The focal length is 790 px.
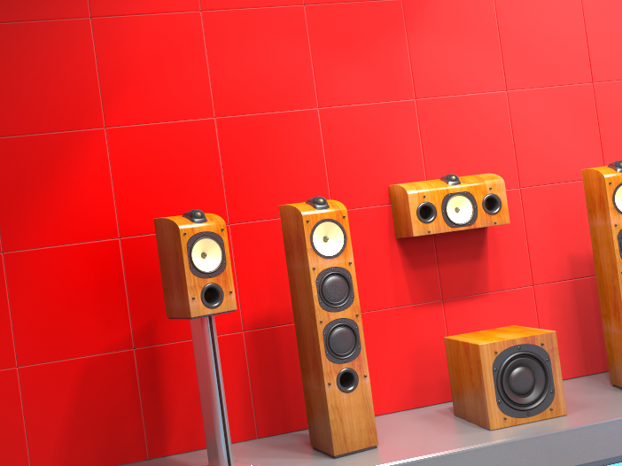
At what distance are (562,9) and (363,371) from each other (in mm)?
2240

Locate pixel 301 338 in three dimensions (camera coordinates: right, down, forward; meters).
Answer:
(-0.04, 0.44, 3.28)

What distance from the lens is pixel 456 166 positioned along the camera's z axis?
3.93 m

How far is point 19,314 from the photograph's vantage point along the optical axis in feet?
11.1

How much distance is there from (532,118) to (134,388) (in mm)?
2379

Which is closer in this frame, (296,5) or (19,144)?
(19,144)

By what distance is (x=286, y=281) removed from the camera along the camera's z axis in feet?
12.1

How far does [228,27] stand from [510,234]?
1728 mm

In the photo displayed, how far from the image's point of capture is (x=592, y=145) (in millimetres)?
4130

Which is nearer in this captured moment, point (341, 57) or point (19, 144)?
point (19, 144)

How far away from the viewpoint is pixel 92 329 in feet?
11.3

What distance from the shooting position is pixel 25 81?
11.3 feet

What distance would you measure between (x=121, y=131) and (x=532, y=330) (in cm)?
202

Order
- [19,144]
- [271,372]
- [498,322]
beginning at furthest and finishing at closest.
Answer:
[498,322] → [271,372] → [19,144]

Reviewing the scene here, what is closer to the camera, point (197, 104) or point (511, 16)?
point (197, 104)

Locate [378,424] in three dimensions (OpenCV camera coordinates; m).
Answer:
(0.31, 0.88, 3.60)

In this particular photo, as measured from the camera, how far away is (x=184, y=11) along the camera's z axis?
3.62 metres

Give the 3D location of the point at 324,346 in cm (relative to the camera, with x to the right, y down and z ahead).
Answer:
(5, 45, 314)

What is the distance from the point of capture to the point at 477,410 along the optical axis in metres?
3.35

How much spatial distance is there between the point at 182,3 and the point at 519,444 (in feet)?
7.92

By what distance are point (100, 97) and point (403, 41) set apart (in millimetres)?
1488

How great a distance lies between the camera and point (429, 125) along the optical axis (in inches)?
154

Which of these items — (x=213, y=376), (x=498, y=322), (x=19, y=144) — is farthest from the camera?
(x=498, y=322)
